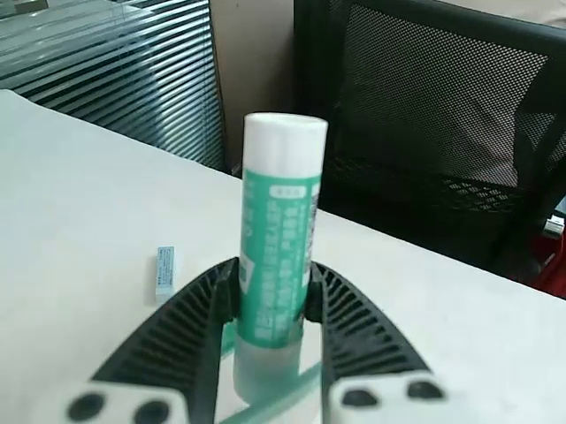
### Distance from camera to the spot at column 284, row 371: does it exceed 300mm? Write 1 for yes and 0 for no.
0

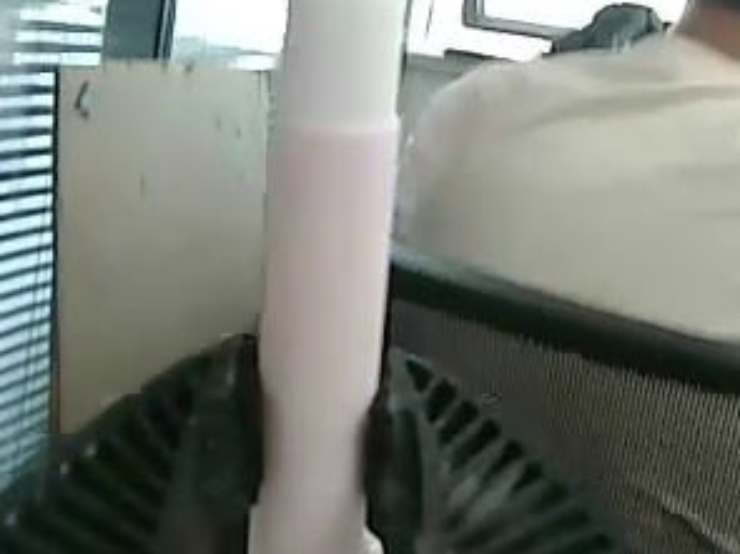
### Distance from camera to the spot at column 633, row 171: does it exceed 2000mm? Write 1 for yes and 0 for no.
0

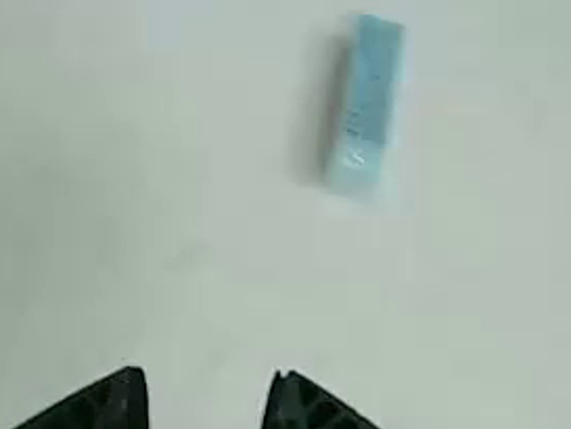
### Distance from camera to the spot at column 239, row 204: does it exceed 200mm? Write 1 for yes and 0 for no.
1

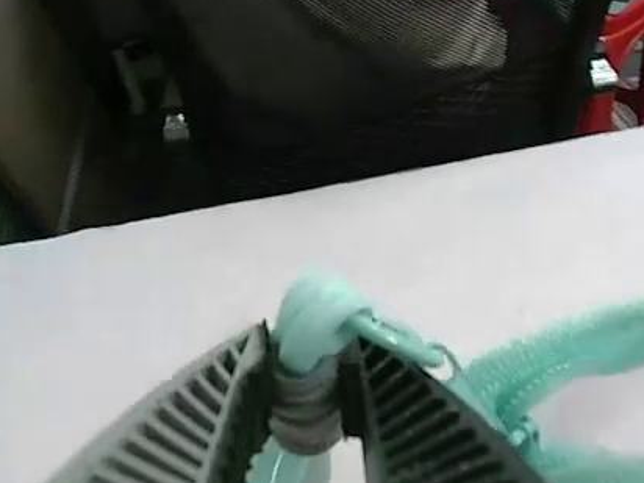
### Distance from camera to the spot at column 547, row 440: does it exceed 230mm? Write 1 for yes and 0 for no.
1

